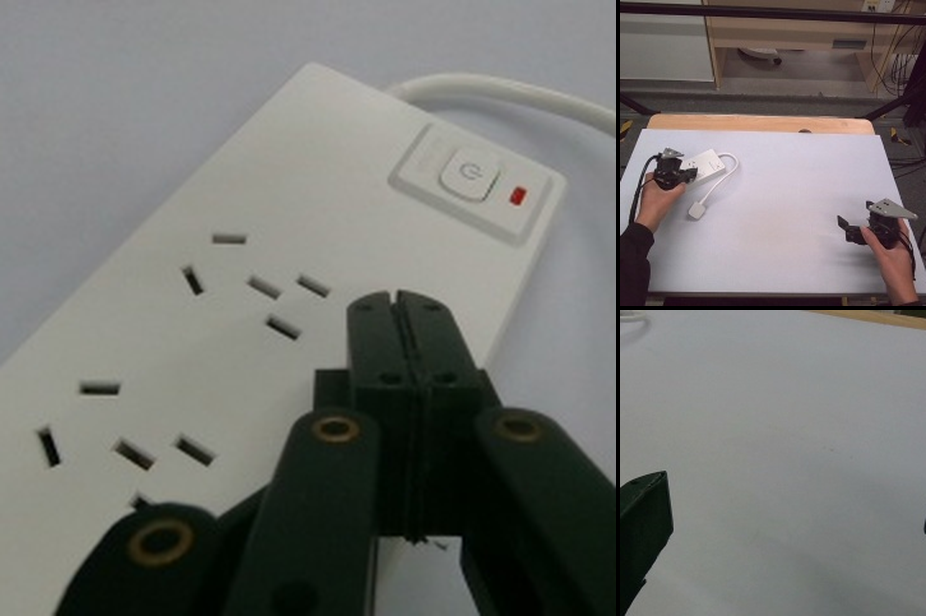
How far into the scene is the power strip located at (180, 373), counting from the camera (millimetres)?
Answer:
115 millimetres
How far into the scene is the surface at (152, 327), counting from the camera (millimetres)?
Answer:
120 millimetres
How far into the scene is the surface at (534, 350), counting from the camera (millimetres)?
Answer:
150 millimetres
